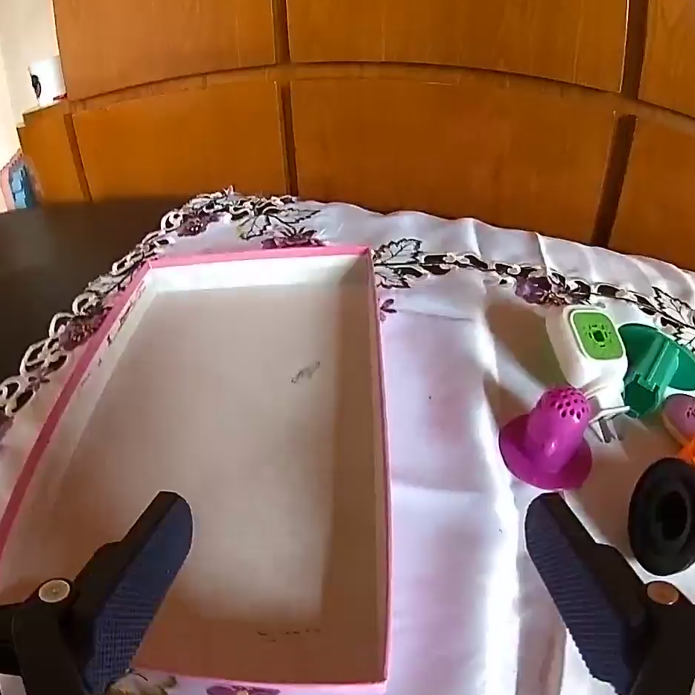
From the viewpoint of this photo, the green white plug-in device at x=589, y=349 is 25 centimetres away.
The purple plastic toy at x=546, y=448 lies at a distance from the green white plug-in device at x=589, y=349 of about 7 centimetres.
